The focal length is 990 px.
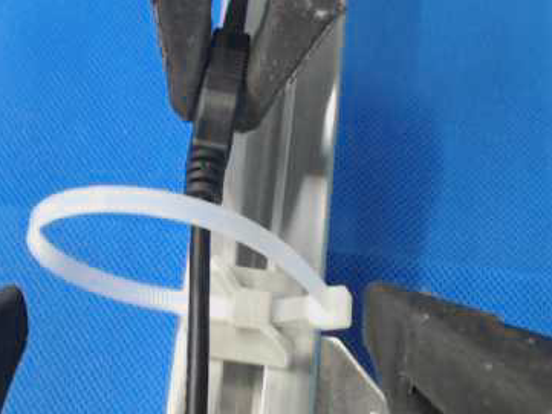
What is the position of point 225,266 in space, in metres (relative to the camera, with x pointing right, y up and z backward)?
(-0.010, -0.012, -0.203)

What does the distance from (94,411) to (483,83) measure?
0.436ft

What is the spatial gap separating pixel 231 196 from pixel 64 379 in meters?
0.057

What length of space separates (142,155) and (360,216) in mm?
57

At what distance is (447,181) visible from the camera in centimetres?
25.4

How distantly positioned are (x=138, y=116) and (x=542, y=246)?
106mm

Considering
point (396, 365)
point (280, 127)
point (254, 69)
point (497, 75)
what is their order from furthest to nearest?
point (497, 75) > point (280, 127) > point (254, 69) > point (396, 365)

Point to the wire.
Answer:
(198,382)

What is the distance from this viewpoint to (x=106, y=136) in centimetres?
25.4

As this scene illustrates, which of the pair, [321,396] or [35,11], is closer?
[321,396]

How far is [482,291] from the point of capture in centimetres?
24.0

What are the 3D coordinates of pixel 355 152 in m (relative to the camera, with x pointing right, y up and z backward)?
(0.020, 0.014, -0.256)

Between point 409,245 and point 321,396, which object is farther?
point 409,245

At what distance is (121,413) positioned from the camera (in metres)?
0.220

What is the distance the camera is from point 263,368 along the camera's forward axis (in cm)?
19.8

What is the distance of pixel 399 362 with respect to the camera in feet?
0.481

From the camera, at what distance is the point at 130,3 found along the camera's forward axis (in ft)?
0.899

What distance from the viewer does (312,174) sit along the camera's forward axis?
0.728 ft
